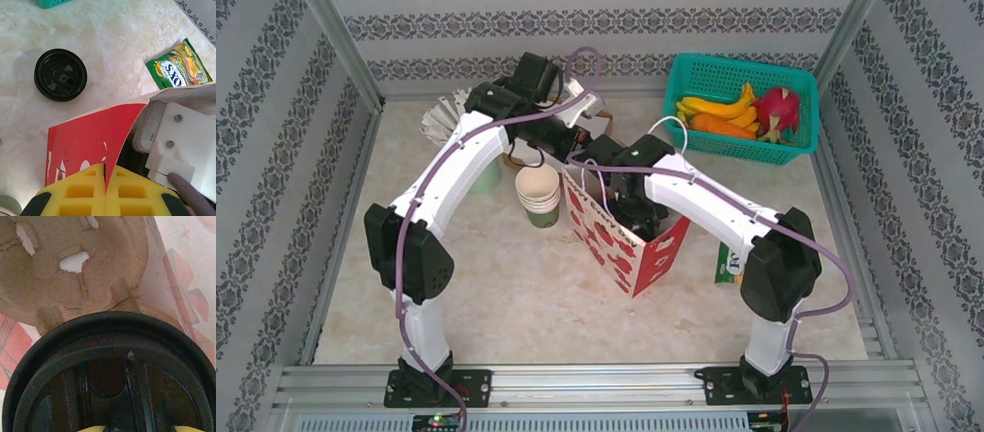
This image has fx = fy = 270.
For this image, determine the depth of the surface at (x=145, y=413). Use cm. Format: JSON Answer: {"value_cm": 8.8}
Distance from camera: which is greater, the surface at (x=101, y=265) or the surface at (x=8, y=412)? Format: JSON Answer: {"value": "surface at (x=101, y=265)"}
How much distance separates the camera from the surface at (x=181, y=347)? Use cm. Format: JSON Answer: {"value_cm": 9.9}
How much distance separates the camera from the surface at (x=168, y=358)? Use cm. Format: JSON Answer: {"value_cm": 8.6}
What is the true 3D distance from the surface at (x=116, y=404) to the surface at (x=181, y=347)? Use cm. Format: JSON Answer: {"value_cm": 3.2}
